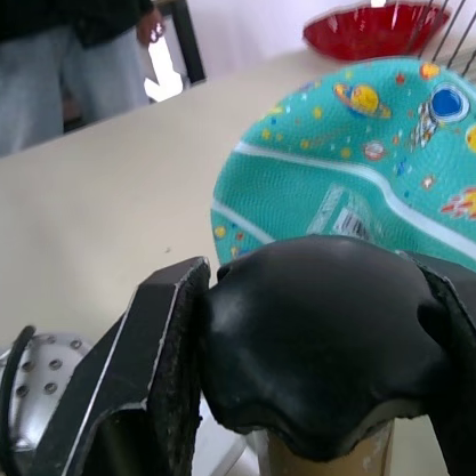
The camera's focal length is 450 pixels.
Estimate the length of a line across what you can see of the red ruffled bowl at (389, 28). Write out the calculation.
Physical size ≈ 22.7 cm
Opposite edges: (306, 39), (447, 22)
Size in pixels = √((447 − 306)² + (39 − 22)²) = 142 px
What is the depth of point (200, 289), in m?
0.084
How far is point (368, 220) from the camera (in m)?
0.207
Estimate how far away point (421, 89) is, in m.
0.180
